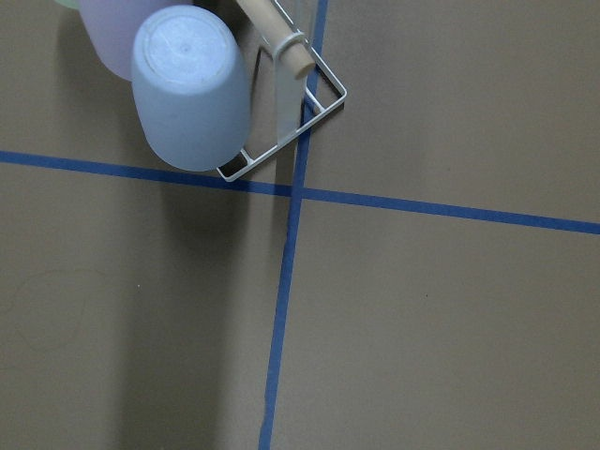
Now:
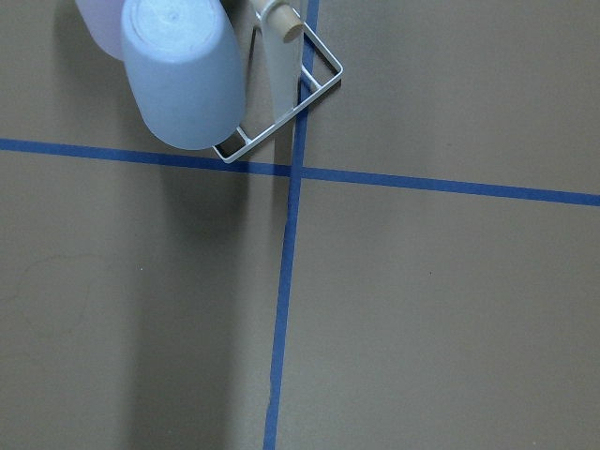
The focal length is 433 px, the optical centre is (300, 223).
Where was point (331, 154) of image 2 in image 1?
[331, 175]
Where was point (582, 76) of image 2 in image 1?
[578, 106]
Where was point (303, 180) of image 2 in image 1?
[303, 200]
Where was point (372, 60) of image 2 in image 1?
[374, 84]
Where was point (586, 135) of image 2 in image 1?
[580, 164]
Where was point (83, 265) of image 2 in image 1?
[81, 280]
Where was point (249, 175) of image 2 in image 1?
[250, 194]
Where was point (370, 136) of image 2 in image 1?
[370, 159]
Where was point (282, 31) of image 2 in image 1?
[295, 69]
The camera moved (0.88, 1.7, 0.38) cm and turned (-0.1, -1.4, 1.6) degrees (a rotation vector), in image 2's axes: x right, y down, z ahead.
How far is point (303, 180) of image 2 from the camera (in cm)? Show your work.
In image 1: (303, 200)
Lens distortion: small
Corrected for the turn = (303, 200) rotated by (0.1, 1.4, -1.6) degrees = (313, 199)
Disparity in y = 199 - 180 = 19 px
Pixels from centre = 199 - 223 = -24 px
Depth = (focal length · move down - pixels from centre · move ahead) / disparity = (433 · 1.7 - (-24) · 0.38) / 19 = (736.1 - (-9.12)) / 19 = 745.22 / 19 = 39.2 cm
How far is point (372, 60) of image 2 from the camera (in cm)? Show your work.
In image 1: (374, 84)
Lens distortion: small
Corrected for the turn = (374, 84) rotated by (0.1, 1.4, -1.6) degrees = (381, 80)
Disparity in y = 80 - 60 = 20 px
Pixels from centre = 80 - 223 = -143 px
Depth = (focal length · move down - pixels from centre · move ahead) / disparity = (433 · 1.7 - (-143) · 0.38) / 20 = (736.1 - (-54.34)) / 20 = 790.44 / 20 = 39.5 cm
